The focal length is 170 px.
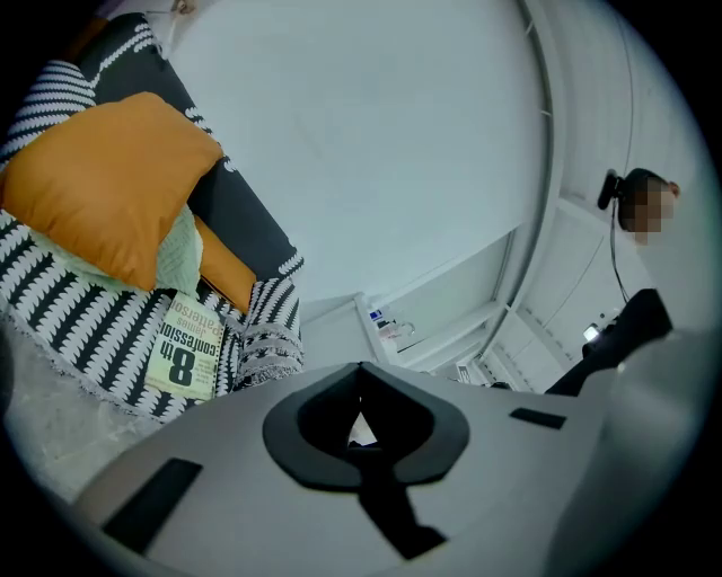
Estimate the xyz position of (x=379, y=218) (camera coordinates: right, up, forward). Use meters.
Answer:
(0.105, 0.333, 0.816)

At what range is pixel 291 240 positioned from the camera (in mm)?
752

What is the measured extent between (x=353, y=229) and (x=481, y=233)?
3.314 feet

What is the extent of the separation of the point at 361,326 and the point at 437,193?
85.5cm

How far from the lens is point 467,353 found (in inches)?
135.44

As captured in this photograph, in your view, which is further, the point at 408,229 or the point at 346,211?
the point at 408,229

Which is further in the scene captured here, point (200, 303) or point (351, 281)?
point (351, 281)

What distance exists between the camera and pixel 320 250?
0.833 meters

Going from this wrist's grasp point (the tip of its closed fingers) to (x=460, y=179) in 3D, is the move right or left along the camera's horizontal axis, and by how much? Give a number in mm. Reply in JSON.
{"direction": "right", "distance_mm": 573}

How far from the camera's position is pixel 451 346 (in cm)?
306.0

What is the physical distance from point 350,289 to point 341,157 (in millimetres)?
718

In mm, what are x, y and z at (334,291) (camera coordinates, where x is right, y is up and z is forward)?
(-148, -43, 1032)

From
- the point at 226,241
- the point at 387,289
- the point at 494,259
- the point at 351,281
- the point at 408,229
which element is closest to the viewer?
the point at 226,241

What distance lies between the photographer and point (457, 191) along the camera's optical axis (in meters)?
0.833

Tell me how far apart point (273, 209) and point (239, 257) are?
244mm

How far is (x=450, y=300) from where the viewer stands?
73.06 inches

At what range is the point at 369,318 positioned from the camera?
3.181ft

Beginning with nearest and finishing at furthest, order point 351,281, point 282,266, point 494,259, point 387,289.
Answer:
point 282,266 → point 351,281 → point 387,289 → point 494,259

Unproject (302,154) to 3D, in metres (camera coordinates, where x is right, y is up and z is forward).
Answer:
(-0.216, 0.502, 0.549)

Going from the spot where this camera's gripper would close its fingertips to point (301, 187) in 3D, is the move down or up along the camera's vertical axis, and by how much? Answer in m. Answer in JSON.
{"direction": "up", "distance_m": 0.451}

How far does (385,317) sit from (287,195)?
2.880ft

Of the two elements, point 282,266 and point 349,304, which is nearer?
point 282,266

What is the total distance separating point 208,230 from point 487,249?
209.5 centimetres

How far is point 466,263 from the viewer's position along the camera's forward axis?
147.8 centimetres

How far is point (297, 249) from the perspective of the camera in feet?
2.580

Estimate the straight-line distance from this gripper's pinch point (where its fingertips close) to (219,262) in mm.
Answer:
610

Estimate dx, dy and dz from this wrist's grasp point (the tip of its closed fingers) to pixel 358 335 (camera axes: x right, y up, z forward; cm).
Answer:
(-1.1, -23.3, 81.9)
